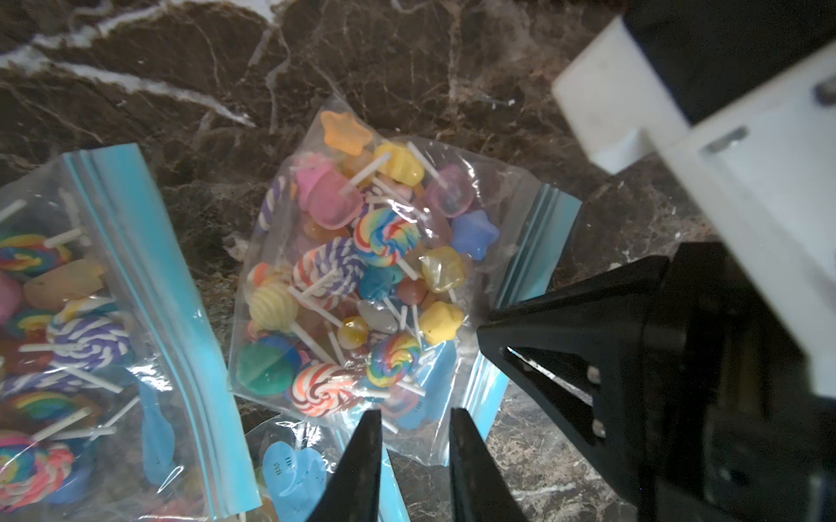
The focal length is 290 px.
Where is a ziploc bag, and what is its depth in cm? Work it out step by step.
Position in the image: (384, 243)
Edges: (321, 424), (425, 139)
Apparent size = sqrt((425 - 321)^2 + (424 - 139)^2) = 303 px
Physical size ≈ 13.6 cm
Depth = focal length * physical size / apparent size = 290 * 13.6 / 303 = 13.0 cm
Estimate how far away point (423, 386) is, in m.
0.151
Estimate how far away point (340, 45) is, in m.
0.134
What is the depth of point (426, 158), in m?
0.137
